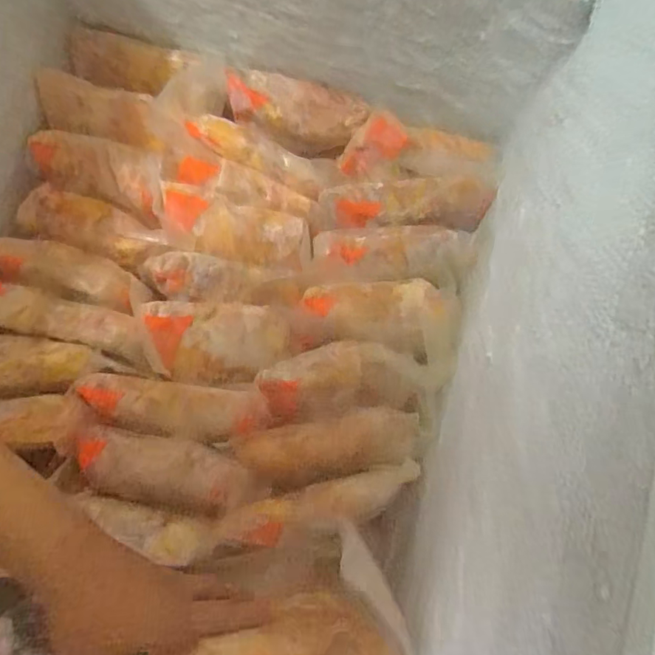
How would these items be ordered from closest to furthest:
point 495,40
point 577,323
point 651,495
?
point 651,495 → point 577,323 → point 495,40

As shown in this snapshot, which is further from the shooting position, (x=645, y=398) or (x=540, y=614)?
(x=540, y=614)

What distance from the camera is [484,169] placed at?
1.804 feet

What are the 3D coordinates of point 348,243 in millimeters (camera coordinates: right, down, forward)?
(22, -90, 539)

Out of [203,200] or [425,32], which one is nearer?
[425,32]

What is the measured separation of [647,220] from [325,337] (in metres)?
0.343

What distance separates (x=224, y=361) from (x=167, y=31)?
15.40 inches

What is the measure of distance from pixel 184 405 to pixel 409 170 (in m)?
0.354

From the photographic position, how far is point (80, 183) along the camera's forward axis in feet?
1.858

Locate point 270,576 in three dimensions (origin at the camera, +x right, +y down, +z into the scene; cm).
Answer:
(-5.4, 23.2, 49.0)

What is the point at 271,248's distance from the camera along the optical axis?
1.820 ft

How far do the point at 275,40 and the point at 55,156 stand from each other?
282 millimetres

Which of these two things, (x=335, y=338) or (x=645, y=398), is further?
(x=335, y=338)

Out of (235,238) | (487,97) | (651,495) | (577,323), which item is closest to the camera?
(651,495)

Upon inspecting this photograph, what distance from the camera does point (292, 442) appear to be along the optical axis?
1.684ft

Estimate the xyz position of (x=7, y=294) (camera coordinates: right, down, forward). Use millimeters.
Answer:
(-335, -35, 525)

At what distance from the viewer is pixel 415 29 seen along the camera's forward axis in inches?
17.71

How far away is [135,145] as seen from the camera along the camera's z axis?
1.898ft

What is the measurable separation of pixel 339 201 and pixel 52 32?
393 mm

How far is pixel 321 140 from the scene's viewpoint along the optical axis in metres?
0.596

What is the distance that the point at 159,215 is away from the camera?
562 mm

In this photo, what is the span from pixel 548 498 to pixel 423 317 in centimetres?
29.3

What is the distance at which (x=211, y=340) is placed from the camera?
0.533 meters
